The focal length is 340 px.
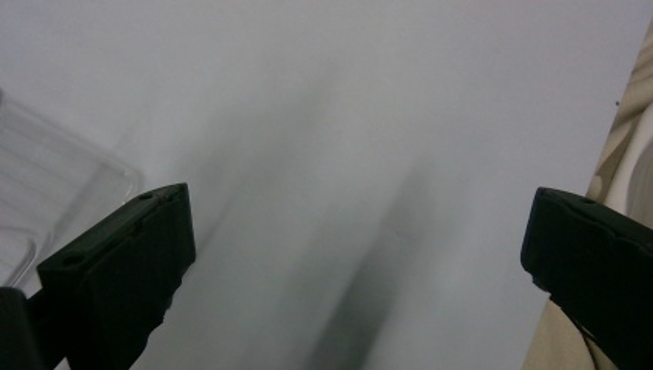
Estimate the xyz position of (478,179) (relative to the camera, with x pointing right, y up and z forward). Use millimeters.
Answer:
(76, 3, 167)

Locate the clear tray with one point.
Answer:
(46,178)

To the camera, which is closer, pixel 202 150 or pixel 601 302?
pixel 601 302

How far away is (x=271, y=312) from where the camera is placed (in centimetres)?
14.9

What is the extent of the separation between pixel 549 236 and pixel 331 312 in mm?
98

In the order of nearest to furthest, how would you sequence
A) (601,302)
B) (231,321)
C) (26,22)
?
(601,302) → (231,321) → (26,22)

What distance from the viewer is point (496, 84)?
18.0cm

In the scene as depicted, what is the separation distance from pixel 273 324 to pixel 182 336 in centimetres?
4.0

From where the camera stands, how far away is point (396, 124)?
0.565ft

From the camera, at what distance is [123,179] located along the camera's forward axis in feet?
0.52

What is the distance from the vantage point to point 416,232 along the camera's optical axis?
0.524 ft

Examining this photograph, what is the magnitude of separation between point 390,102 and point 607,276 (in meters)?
0.13

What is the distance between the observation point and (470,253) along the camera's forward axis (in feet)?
0.52

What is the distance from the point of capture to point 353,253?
156 millimetres

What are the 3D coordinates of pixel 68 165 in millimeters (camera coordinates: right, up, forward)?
(-124, 9, 159)

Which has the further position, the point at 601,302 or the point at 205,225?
the point at 205,225

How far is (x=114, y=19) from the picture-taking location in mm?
179

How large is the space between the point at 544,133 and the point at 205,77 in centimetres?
17.9
